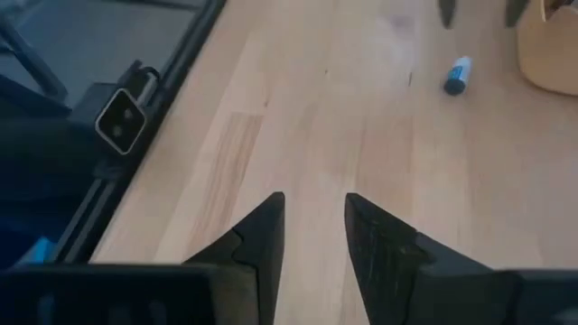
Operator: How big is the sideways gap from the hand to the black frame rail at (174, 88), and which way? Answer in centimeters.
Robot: Left: 12.7 centimeters
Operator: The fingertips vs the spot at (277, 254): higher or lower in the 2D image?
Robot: Higher
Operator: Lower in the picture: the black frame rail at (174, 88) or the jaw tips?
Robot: The jaw tips
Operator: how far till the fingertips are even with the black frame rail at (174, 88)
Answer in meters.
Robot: 0.210 meters
